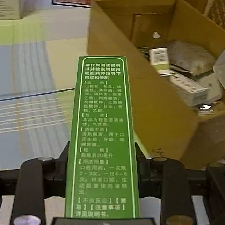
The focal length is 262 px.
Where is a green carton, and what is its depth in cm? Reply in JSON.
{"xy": [102, 134], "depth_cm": 11.9}
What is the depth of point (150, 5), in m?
0.55
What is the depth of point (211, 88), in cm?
46.8
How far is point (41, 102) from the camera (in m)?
0.45
